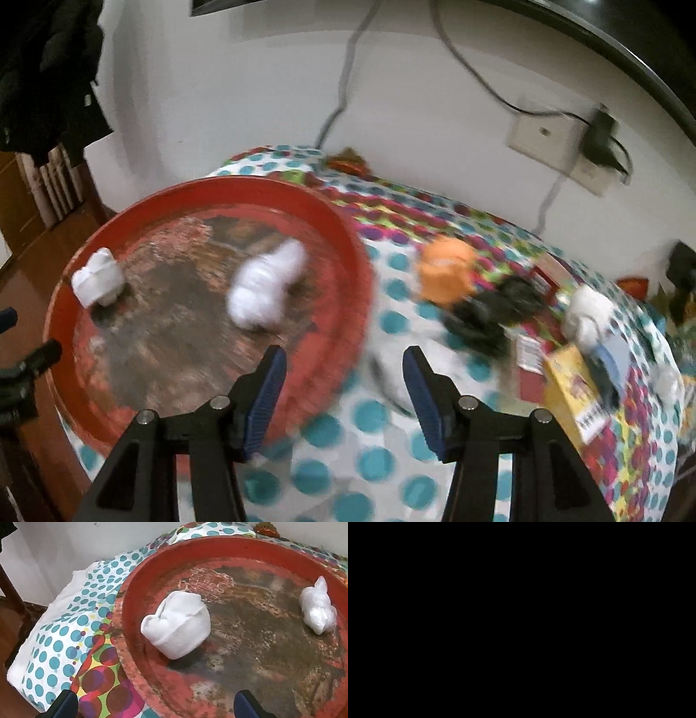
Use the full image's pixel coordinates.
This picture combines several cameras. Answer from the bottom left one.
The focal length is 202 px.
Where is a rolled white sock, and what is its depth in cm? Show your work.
Position in the image: (178, 627)
Opposite edges: (155, 647), (203, 602)
Size in pixels = √((203 - 155)² + (647 - 602)²) = 66 px
Real size ≈ 5.7 cm
Depth = focal length · real size / size in pixels = 202 · 5.7 / 66 = 17.4 cm
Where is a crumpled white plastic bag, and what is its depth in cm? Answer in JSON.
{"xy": [317, 605], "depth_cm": 17.6}
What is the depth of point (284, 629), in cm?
19.9
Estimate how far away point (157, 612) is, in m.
0.186
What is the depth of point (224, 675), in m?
0.175
